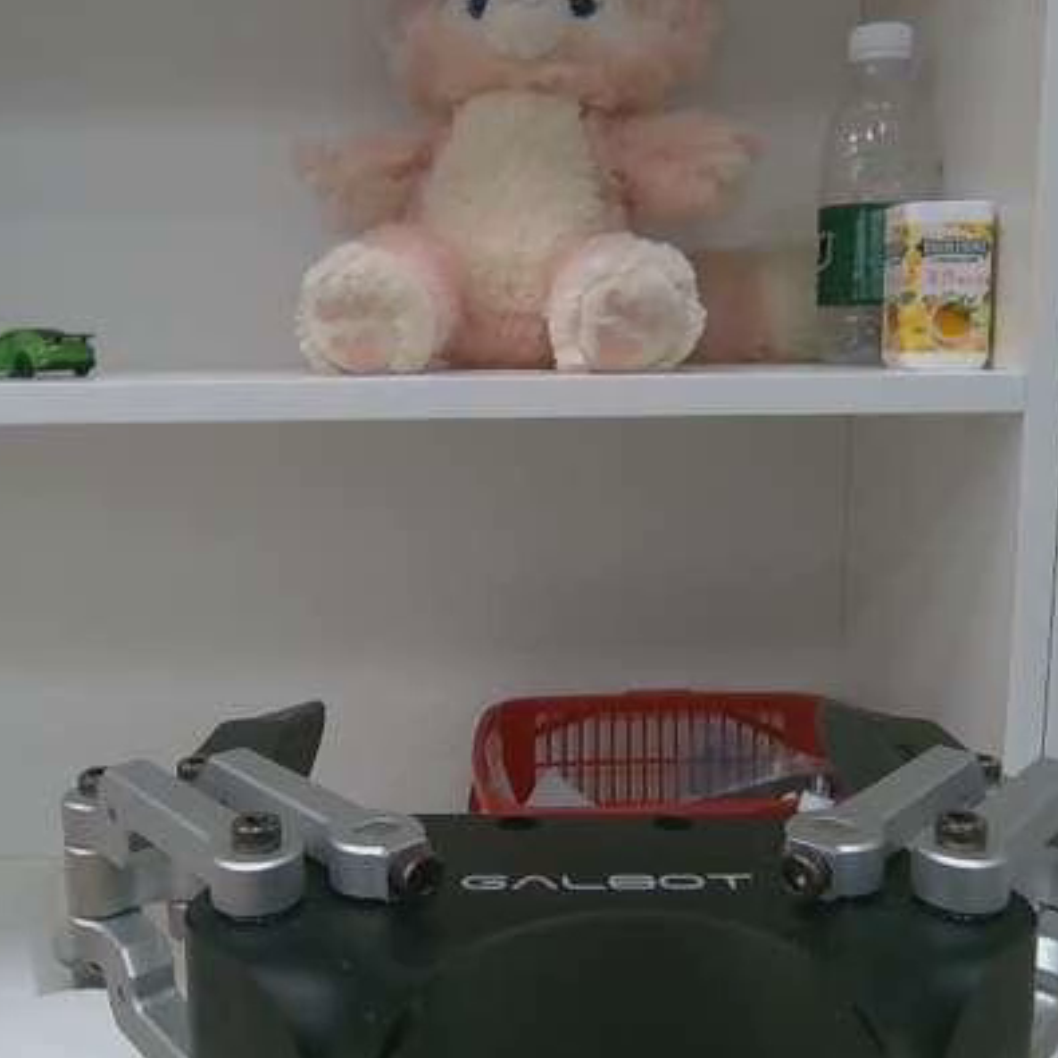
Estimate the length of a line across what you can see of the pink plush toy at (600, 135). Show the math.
Actual size ≈ 20.2 cm
Opposite edges: (379, 135), (748, 135)
Apparent size = 748 − 379 = 369 px
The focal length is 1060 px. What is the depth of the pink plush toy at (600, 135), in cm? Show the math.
Depth = focal length × actual size ÷ apparent size = 1060 × 20.2 ÷ 369 = 58.0 cm
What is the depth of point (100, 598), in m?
0.717
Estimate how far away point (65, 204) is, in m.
0.681
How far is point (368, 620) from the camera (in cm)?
72.4
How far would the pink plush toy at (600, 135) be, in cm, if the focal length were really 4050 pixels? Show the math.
Depth = focal length × actual size ÷ apparent size = 4050 × 20.2 ÷ 369 = 221.7 cm
